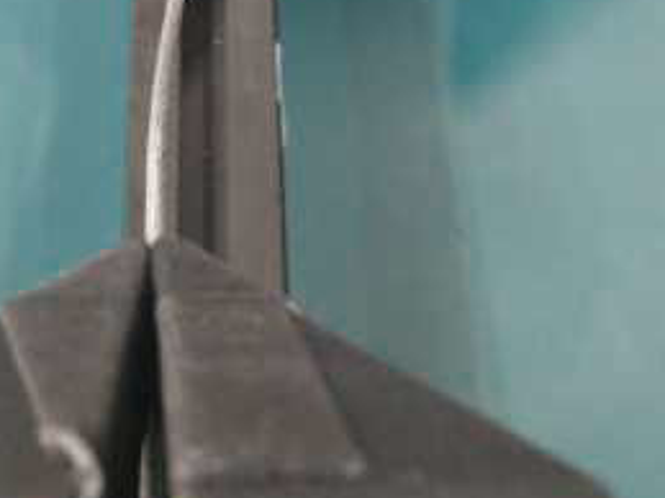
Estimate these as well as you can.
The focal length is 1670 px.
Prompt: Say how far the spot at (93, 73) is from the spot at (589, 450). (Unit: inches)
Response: 4 inches

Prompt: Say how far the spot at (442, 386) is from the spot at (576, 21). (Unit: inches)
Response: 3 inches

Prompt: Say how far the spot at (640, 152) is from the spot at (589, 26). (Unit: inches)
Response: 1 inch

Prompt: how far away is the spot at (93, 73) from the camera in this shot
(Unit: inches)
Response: 10 inches

